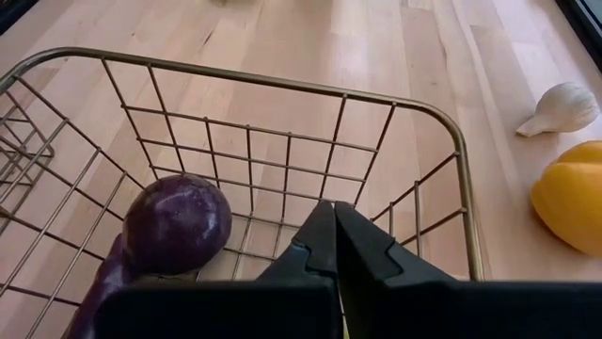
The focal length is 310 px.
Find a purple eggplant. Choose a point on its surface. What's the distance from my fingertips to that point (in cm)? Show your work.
Where the fingertips would meet: at (329, 223), depth ≈ 10.9 cm
Purple eggplant: at (179, 217), depth ≈ 18.5 cm
Forward = object depth - fingertip depth = 18.5 - 10.9 = 7.6 cm
Right of the fingertips ≈ -8.4 cm
Down from the fingertips ≈ 0.9 cm
Straight-line distance = √(forward² + right² + down²) = √(7.6² + (-8.4)² + 0.9²) = 11.4 cm
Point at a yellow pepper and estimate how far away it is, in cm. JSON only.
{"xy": [567, 189], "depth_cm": 22.1}
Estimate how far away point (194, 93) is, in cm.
31.8
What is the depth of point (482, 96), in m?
0.340
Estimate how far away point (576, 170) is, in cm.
22.1
